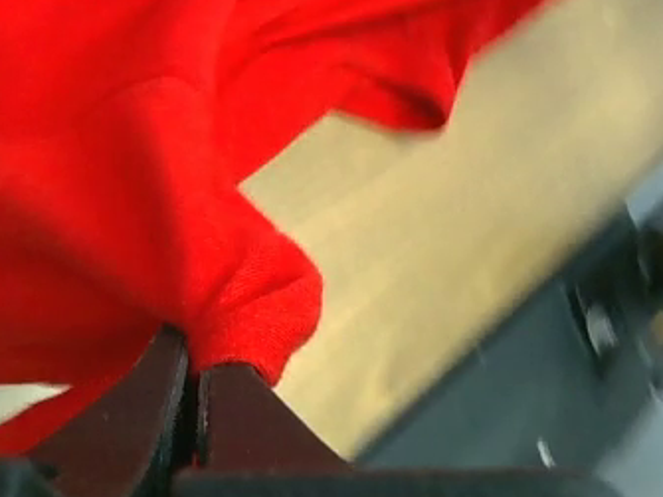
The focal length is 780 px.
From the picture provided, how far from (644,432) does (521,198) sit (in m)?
0.199

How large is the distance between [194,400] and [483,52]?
41.5 centimetres

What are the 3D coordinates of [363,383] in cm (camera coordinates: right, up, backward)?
(1.4, -6.4, -38.0)

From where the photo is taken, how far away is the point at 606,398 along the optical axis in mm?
533

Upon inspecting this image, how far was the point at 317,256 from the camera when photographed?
366 mm

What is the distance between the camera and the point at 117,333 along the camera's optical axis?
0.572ft

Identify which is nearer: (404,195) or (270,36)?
(270,36)

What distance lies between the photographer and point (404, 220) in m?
0.412

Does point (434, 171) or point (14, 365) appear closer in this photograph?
point (14, 365)

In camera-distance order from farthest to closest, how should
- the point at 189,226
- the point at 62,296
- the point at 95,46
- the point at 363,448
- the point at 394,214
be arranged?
the point at 394,214 → the point at 363,448 → the point at 95,46 → the point at 62,296 → the point at 189,226

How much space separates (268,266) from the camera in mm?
144

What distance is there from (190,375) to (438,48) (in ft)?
1.114

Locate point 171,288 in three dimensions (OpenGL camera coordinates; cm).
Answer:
(-3.0, -0.7, -14.1)

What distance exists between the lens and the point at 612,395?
53.8cm

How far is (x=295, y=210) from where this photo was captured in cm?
35.9

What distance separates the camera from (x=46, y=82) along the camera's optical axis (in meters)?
0.250

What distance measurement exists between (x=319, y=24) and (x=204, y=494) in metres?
0.339

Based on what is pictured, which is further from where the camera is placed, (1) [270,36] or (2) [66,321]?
(1) [270,36]

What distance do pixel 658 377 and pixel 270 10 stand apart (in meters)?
0.407

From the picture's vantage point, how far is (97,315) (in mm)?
177

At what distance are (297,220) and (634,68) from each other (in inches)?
14.64

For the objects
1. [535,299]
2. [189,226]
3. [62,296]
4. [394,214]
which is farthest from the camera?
[535,299]

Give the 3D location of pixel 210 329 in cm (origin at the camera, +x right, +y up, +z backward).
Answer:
(-2.0, -1.3, -12.5)
